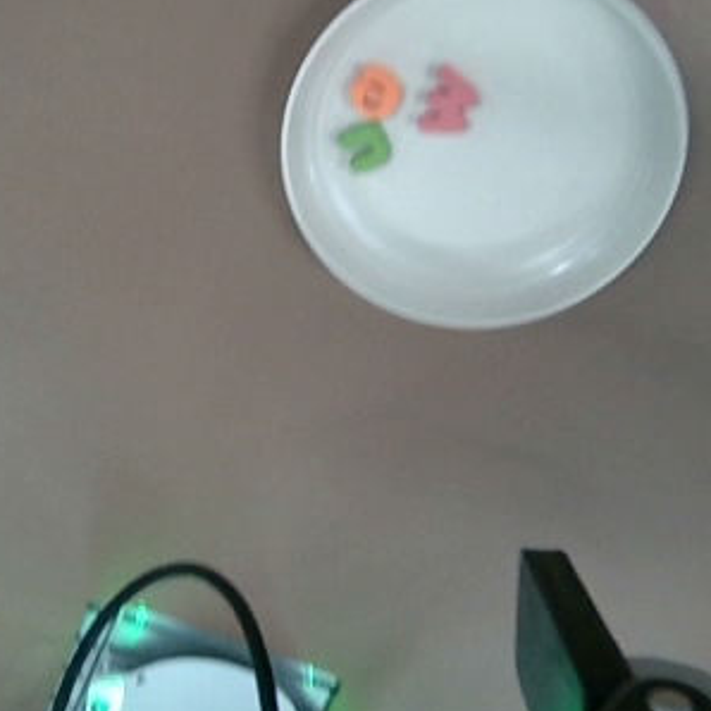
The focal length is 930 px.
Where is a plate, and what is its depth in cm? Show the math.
Location: (483, 151)
Opposite edges: (282, 140), (685, 140)
Size in the image = 685 - 282 = 403 px
True size ≈ 19.6 cm
Distance from the camera = focal length · true size / size in the image = 930 · 19.6 / 403 = 45.2 cm
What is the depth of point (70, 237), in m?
0.528
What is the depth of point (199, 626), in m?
0.669
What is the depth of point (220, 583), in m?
0.644
